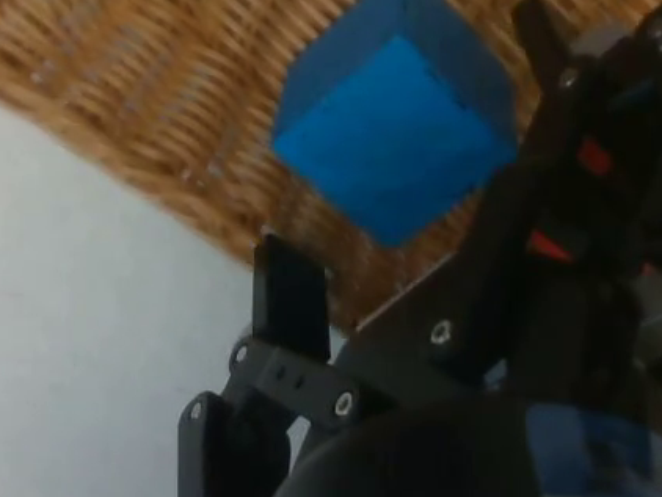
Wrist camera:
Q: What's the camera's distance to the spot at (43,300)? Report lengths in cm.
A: 38.4 cm
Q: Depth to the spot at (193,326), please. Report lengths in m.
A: 0.386 m
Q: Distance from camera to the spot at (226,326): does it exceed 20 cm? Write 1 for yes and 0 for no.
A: 1
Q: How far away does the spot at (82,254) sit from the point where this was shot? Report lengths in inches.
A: 14.6 in
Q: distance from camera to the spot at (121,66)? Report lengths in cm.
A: 28.8 cm
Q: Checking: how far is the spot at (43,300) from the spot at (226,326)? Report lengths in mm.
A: 76 mm
